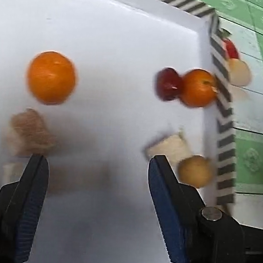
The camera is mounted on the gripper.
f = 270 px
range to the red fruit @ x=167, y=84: 20.7 cm
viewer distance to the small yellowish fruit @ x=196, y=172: 17.8 cm
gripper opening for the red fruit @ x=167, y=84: 2.3 cm
